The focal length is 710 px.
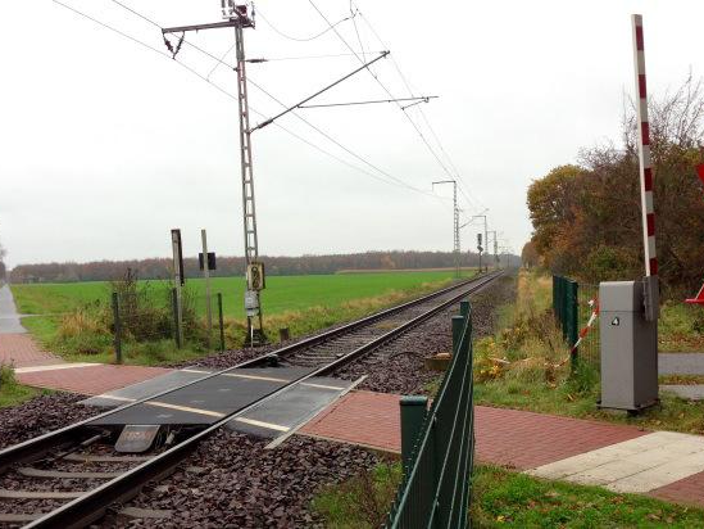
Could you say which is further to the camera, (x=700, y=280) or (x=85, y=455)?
(x=700, y=280)

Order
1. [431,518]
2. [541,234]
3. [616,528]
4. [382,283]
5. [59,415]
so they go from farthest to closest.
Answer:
[382,283]
[541,234]
[59,415]
[616,528]
[431,518]

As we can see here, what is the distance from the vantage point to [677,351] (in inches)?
496

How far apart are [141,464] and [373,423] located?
8.90 feet

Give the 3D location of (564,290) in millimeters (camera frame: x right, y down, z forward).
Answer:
(3630, 449, 12089)

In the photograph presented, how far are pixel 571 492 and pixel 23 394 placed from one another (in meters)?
9.22

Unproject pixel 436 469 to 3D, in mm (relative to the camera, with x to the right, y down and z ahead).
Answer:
(346, 835, 2899)

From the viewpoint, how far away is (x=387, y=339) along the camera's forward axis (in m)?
17.9

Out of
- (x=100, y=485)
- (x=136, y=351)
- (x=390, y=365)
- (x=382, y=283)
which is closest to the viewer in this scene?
(x=100, y=485)

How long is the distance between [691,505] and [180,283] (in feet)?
50.1

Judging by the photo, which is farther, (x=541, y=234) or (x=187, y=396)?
(x=541, y=234)

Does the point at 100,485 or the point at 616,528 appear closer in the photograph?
the point at 616,528

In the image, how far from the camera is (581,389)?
919 centimetres

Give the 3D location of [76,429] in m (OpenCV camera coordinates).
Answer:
(-3.30, 1.97, 8.55)

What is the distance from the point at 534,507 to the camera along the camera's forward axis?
5.16 m

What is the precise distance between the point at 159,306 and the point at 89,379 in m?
6.68

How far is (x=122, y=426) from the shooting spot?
8.74 metres

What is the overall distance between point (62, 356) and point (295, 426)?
1079 cm

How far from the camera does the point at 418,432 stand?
2779 mm

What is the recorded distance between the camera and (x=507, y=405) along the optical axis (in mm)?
9035

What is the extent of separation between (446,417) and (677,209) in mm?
19530

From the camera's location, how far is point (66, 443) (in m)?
8.38

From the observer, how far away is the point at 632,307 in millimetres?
7630
